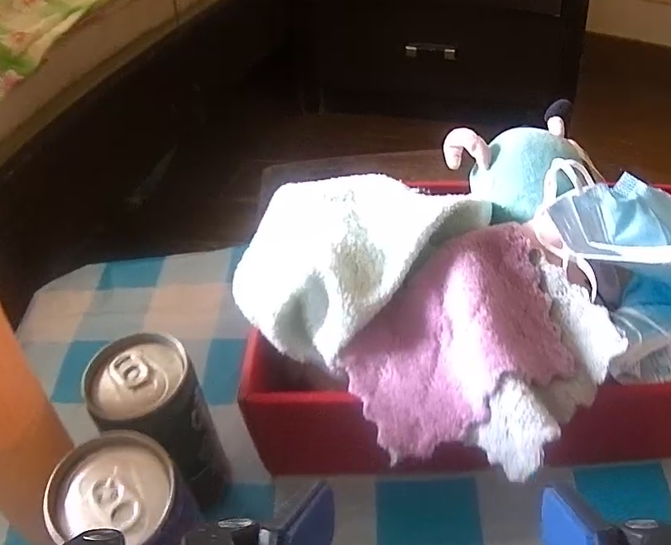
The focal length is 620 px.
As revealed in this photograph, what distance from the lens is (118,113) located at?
0.707 meters

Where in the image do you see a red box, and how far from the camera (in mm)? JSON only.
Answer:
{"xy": [651, 427], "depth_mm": 283}

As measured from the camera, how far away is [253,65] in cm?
102.6

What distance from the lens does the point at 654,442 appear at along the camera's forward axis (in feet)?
0.953

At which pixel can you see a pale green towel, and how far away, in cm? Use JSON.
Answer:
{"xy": [345, 259], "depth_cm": 29.7}

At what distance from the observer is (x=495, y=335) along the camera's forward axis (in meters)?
0.259

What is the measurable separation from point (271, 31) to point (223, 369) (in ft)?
2.733

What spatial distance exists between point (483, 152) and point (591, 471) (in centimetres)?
19.1

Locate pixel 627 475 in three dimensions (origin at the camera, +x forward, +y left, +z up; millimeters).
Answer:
(300, -159, -110)

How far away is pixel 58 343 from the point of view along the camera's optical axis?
0.419 metres

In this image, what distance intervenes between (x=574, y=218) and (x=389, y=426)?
0.465 feet

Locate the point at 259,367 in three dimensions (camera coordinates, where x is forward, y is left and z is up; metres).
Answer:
(0.307, 0.039, -0.047)

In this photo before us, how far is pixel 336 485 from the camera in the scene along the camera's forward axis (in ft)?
1.045

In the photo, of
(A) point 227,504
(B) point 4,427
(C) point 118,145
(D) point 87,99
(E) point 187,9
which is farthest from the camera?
(E) point 187,9

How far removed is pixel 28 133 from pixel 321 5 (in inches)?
25.94

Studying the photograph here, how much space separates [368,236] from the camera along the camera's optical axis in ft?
1.017

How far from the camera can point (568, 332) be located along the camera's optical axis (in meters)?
0.280

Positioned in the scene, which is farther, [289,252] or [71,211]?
[71,211]

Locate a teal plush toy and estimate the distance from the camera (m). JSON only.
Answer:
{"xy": [518, 171], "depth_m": 0.334}

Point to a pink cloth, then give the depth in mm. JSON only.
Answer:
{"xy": [443, 340], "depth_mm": 279}

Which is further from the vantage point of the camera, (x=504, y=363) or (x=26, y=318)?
(x=26, y=318)
